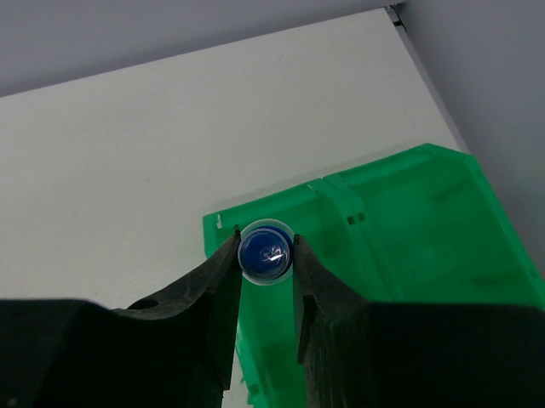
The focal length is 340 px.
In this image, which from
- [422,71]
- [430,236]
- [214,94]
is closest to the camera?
[430,236]

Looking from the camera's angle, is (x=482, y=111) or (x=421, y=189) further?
(x=482, y=111)

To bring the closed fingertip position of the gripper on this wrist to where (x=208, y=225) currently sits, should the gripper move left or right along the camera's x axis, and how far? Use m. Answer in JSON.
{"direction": "left", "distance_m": 0.057}

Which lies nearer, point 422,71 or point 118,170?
point 118,170

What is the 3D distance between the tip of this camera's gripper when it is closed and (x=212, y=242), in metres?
0.13

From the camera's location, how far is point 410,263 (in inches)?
13.13

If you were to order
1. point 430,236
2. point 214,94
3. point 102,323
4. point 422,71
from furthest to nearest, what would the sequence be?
point 422,71 → point 214,94 → point 430,236 → point 102,323

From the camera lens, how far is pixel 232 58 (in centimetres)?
40.5

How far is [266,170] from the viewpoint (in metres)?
0.36

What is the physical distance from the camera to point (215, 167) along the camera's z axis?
14.15 inches

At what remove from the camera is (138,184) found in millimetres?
349

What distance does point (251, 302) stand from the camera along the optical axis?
317 mm

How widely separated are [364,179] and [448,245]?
114 millimetres

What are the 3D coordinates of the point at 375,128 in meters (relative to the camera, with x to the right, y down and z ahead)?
(0.109, -0.084, 0.383)

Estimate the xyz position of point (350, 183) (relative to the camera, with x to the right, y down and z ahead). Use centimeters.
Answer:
(6.6, -1.7, 31.6)

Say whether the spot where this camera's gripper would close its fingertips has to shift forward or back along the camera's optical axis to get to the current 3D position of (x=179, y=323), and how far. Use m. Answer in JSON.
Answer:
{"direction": "back", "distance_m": 0.091}

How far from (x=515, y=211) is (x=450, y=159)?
5.96 inches

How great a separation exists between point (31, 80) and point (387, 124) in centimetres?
41.2

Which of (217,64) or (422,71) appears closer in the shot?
(217,64)

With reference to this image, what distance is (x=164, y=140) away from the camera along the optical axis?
0.37 m

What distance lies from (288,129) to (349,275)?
17.5cm

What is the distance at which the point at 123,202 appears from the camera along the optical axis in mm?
343

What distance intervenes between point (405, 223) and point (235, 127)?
0.695 feet

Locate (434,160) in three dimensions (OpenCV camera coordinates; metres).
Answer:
(0.151, -0.040, 0.325)

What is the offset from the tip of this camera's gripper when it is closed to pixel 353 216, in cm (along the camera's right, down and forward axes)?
(6.5, -0.7, 11.9)

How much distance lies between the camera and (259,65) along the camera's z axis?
0.40 m

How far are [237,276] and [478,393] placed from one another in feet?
0.33
